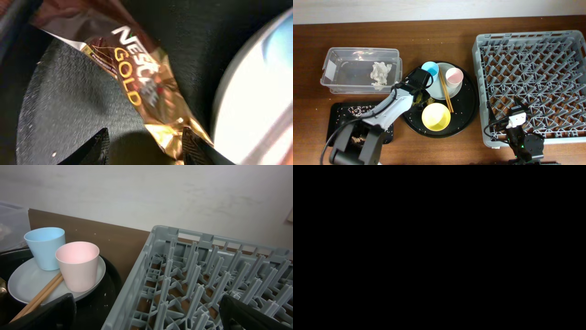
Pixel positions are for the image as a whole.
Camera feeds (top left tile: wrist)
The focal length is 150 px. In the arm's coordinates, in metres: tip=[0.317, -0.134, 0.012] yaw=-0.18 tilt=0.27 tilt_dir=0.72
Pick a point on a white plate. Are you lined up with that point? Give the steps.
White plate: pixel (248, 105)
Where the gripper would land: (141, 121)
Offset right in the image ≈ 0.091 m
Offset up in the image ≈ 0.007 m
Image right, in the arm's axes = (cos(yaw), sin(yaw)) = (cos(-0.18), sin(-0.18)) = (0.984, -0.179)
Image up, in the arm's axes = (-sin(yaw), cos(yaw)) = (0.179, 0.984)
Move = offset right · image right + offset up · image up = 0.091 · (0.984, -0.179) + 0.007 · (0.179, 0.984) = (0.091, -0.009) m
Goal = tip + move = (0.317, -0.134) + (0.091, -0.009) = (0.408, -0.143) m
Distance to move = √(0.091² + (-0.009)²) = 0.091 m
Lined up (within 0.02 m)? 0.091 ≥ 0.02, so no
